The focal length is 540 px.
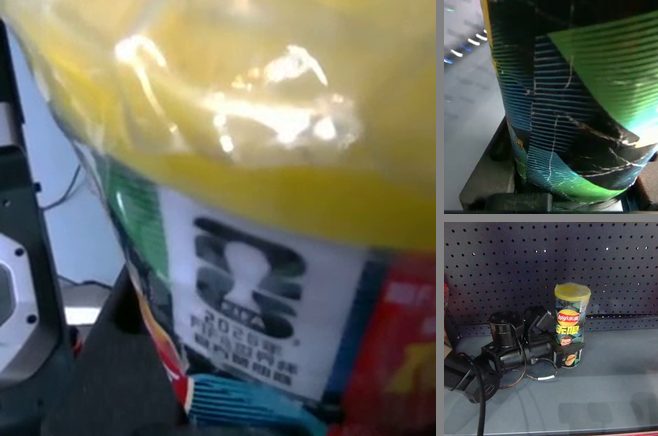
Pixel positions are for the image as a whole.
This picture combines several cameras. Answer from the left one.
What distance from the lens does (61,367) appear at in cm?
41.4

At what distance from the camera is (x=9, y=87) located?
517 mm

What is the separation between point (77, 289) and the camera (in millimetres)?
1104

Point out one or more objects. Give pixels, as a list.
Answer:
- yellow-lidded can (380, 143)

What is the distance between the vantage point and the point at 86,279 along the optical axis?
1.24m

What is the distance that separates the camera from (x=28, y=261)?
1.472 ft

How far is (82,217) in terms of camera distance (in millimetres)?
1323
